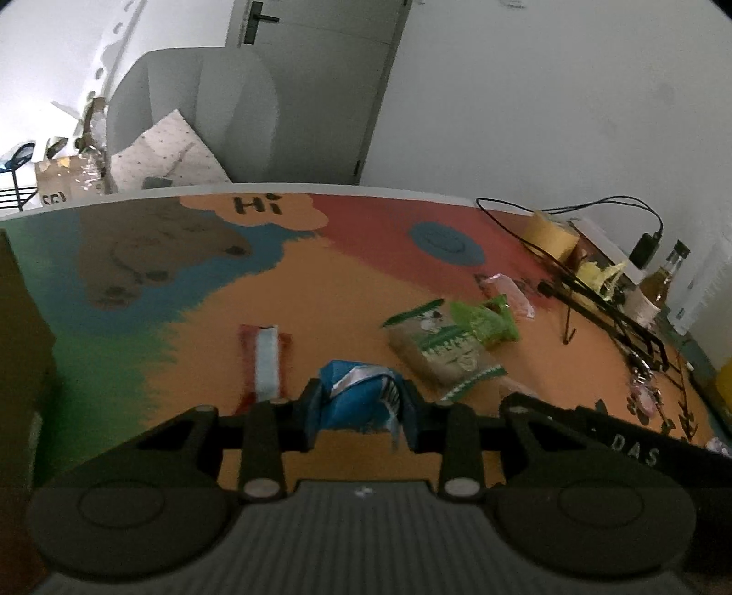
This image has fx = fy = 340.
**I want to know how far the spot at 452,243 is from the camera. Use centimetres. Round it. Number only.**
39

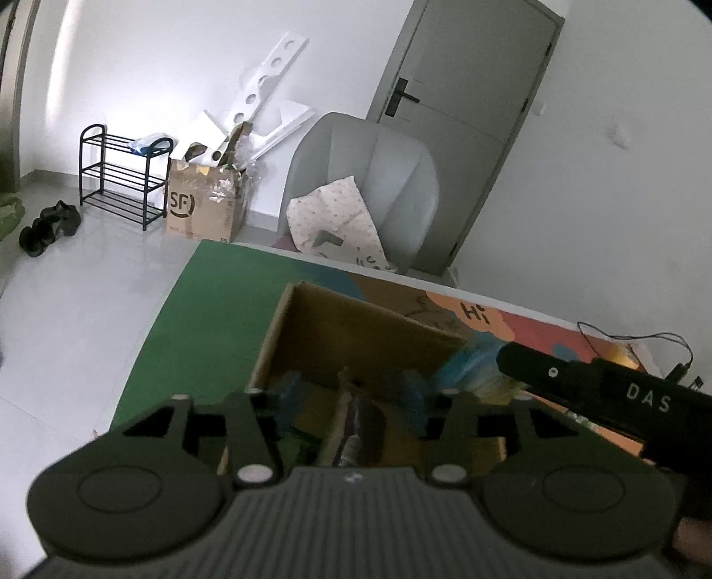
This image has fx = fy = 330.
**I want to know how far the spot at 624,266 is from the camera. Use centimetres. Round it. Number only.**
90

